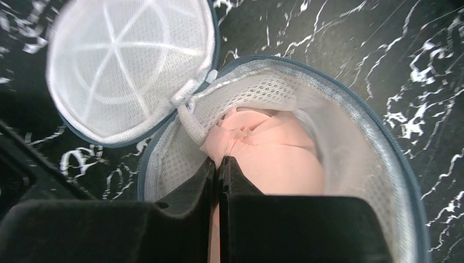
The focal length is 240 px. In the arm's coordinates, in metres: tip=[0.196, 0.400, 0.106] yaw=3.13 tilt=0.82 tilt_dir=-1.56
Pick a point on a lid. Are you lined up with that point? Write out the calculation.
Lid: pixel (134, 49)
Where the gripper would land, going straight down: (224, 146)
Gap right in the picture ~ -0.078 m
Gap up in the picture ~ 0.088 m
Picture right, in the arm's axes = (cos(yaw), sin(yaw)) = (cos(3.13), sin(3.13)) = (-1.000, 0.012)
Picture up, in the arm's axes = (-sin(yaw), cos(yaw)) = (-0.012, -1.000)
Move = gap right * picture right + gap up * picture up = -0.078 * (-1.000, 0.012) + 0.088 * (-0.012, -1.000) = (0.077, -0.089) m
Goal = tip + move = (0.196, 0.400) + (0.077, -0.089) = (0.273, 0.311) m
Distance to move = sqrt(0.077**2 + (-0.089)**2) = 0.118 m
Lined up (within 0.02 m)? 0.118 >= 0.02, so no
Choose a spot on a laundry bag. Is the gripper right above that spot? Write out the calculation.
Laundry bag: pixel (139, 87)
Where the gripper would land, going straight down: (224, 146)
Gap right in the picture ~ -0.075 m
Gap up in the picture ~ 0.055 m
Picture right, in the arm's axes = (cos(yaw), sin(yaw)) = (cos(3.13), sin(3.13)) = (-1.000, 0.012)
Picture up, in the arm's axes = (-sin(yaw), cos(yaw)) = (-0.012, -1.000)
Move = gap right * picture right + gap up * picture up = -0.075 * (-1.000, 0.012) + 0.055 * (-0.012, -1.000) = (0.074, -0.056) m
Goal = tip + move = (0.196, 0.400) + (0.074, -0.056) = (0.270, 0.344) m
Distance to move = sqrt(0.074**2 + (-0.056)**2) = 0.093 m
Lined up (within 0.02 m)? 0.093 >= 0.02, so no
